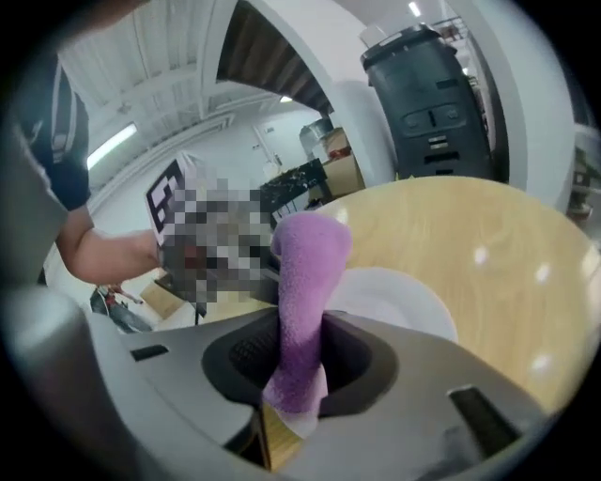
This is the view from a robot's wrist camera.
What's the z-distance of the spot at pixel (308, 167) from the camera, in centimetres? 77.1
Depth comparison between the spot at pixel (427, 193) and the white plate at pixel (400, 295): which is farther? spot at pixel (427, 193)
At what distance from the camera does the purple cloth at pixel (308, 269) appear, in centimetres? 8.7
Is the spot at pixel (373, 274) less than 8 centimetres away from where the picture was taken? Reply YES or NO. NO
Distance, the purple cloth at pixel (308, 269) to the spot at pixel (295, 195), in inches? 27.8
